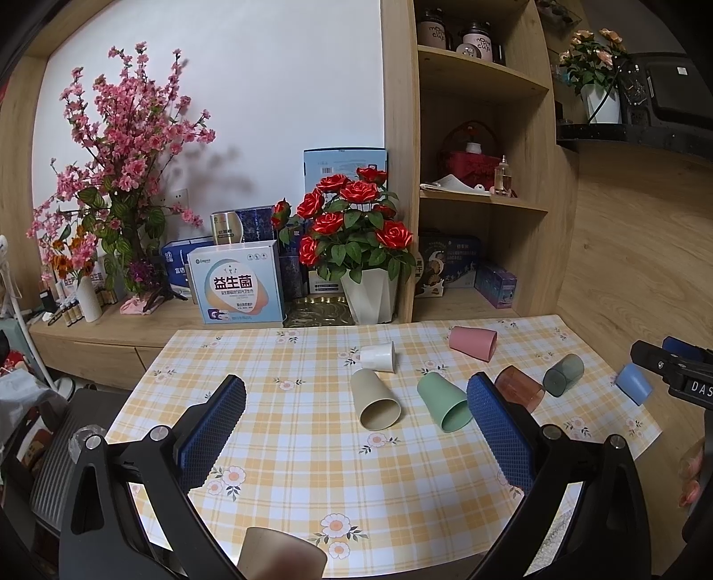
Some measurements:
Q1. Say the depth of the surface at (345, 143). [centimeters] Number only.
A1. 85.6

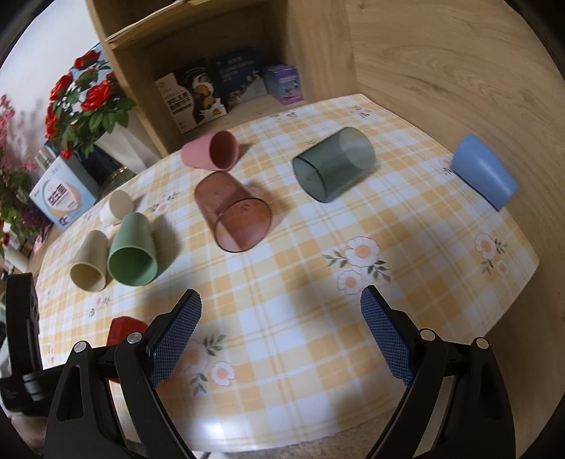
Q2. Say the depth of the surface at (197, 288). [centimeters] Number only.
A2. 24.1

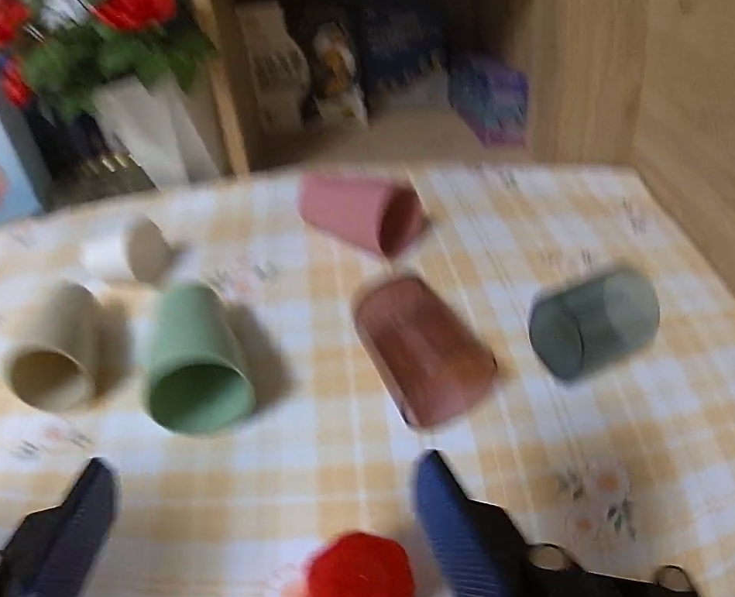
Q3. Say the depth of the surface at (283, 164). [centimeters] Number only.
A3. 66.6

